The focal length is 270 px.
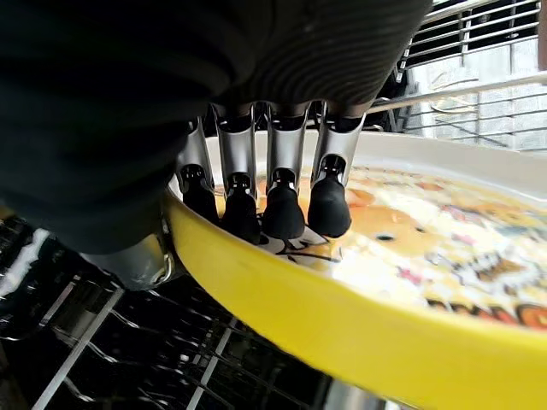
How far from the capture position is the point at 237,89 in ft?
0.258

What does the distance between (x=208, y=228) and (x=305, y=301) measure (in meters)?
0.034

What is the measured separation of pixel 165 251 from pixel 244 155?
0.055 meters

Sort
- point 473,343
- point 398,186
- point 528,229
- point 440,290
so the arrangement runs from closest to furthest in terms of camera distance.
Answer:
point 473,343 < point 440,290 < point 528,229 < point 398,186

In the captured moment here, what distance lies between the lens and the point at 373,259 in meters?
0.135

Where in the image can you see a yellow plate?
(409,248)

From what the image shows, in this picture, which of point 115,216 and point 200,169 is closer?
point 115,216

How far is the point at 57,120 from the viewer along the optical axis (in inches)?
1.79

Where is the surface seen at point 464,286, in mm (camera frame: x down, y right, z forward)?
(28, 86, 115)

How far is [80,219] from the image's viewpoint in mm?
64

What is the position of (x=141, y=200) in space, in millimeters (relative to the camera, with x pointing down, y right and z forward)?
(-5, -30, 68)

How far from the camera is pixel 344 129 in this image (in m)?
0.111

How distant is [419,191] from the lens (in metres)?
0.208

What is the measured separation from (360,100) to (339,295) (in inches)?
2.59

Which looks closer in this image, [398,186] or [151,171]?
[151,171]

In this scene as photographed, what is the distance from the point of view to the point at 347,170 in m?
0.125

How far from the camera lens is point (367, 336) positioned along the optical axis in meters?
0.060
